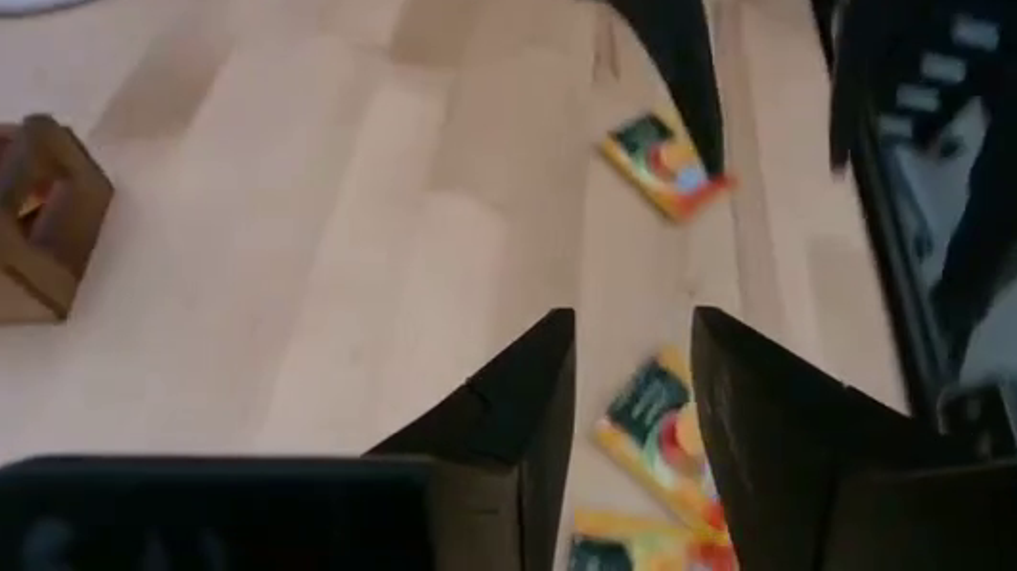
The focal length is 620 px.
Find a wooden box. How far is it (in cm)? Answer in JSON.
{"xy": [35, 186], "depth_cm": 27.1}
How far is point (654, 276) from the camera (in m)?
0.35
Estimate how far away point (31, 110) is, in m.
0.35
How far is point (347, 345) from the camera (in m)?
0.30
